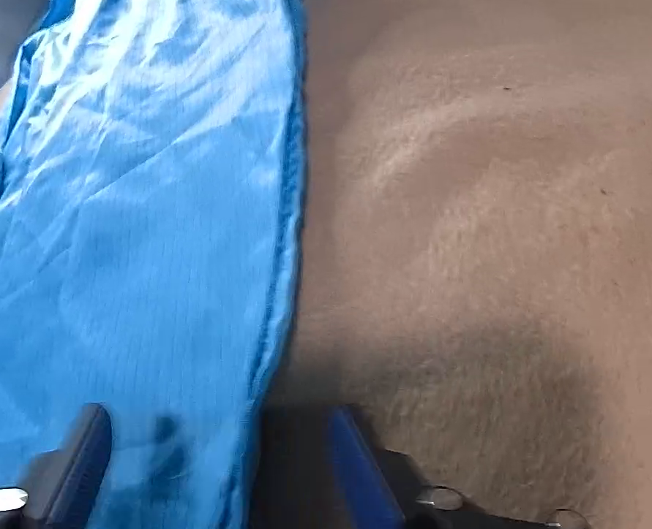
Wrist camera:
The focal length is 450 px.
Q1. What's the depth of the spot at (364, 226) in this frame? (Unit: inches)
A1. Roughly 6.6 inches from the viewpoint.

Q2. Can you see whether the spot at (285, 318) or the spot at (446, 467) is farther from the camera?
A2. The spot at (285, 318) is further.

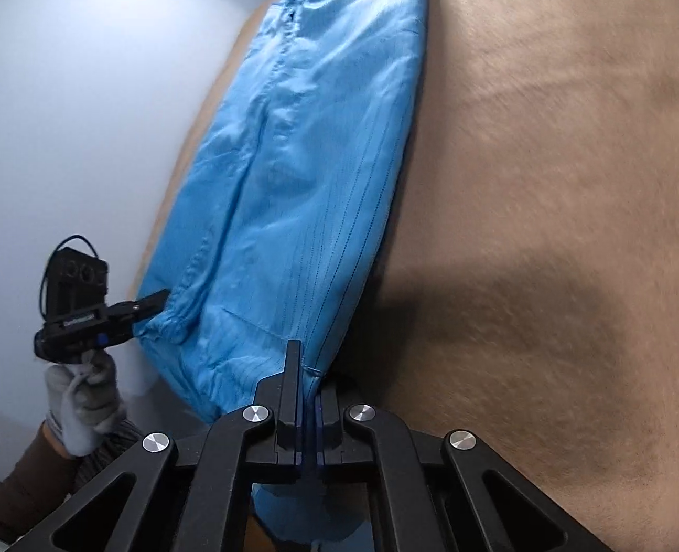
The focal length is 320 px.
Q3. What's the depth of the spot at (502, 220) in this frame? (Unit: inches)
A3. Roughly 4.4 inches from the viewpoint.

Q4. Can you see whether the spot at (219, 457) or the spot at (408, 80) is farther from the camera?
A4. The spot at (408, 80) is further.

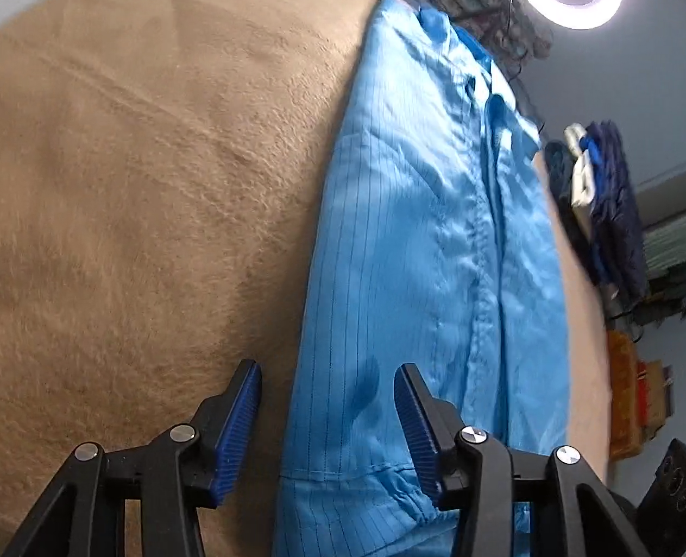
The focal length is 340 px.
Q5. What's the depth of the spot at (102, 438) in this frame? (Unit: inches)
A5. Roughly 3.0 inches from the viewpoint.

Q6. Can you see whether the spot at (187, 343) or the spot at (511, 63) is farther from the camera?
A6. The spot at (511, 63) is further.

